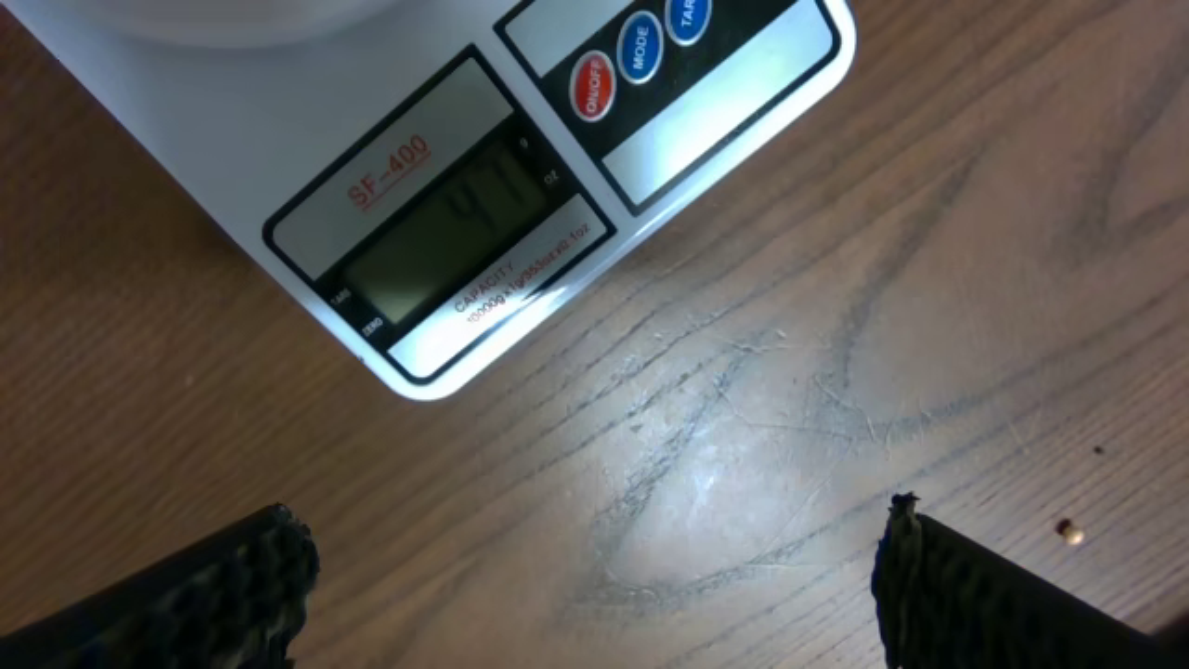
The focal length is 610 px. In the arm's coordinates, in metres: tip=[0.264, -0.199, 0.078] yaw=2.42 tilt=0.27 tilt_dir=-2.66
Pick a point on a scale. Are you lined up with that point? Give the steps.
Scale: at (439, 155)
Spot straight below the gripper: (567, 387)
Offset right in the image: about -0.031 m
Offset up in the image: about 0.064 m
Image right, in the arm's axes = (cos(yaw), sin(yaw)) = (cos(2.42), sin(2.42)) = (-0.751, 0.661)
Image up, in the arm's axes = (-sin(yaw), cos(yaw)) = (-0.661, -0.751)
Move = offset right * image right + offset up * image up = -0.031 * (-0.751, 0.661) + 0.064 * (-0.661, -0.751) = (-0.019, -0.069) m
Target = tip + move = (0.264, -0.199) + (-0.019, -0.069) = (0.245, -0.268) m
Distance to move = sqrt((-0.019)^2 + (-0.069)^2) = 0.072 m
Lined up (within 0.02 m)? 0.072 >= 0.02, so no
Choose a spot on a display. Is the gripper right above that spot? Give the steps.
Display: at (459, 225)
Spot straight below the gripper: (567, 387)
Offset right in the image: about -0.027 m
Offset up in the image: about 0.048 m
Image right, in the arm's axes = (cos(yaw), sin(yaw)) = (cos(2.42), sin(2.42)) = (-0.751, 0.661)
Image up, in the arm's axes = (-sin(yaw), cos(yaw)) = (-0.661, -0.751)
Move = offset right * image right + offset up * image up = -0.027 * (-0.751, 0.661) + 0.048 * (-0.661, -0.751) = (-0.011, -0.054) m
Target = tip + move = (0.264, -0.199) + (-0.011, -0.054) = (0.253, -0.253) m
Distance to move = sqrt((-0.011)^2 + (-0.054)^2) = 0.055 m
Lined up (within 0.02 m)? 0.055 >= 0.02, so no
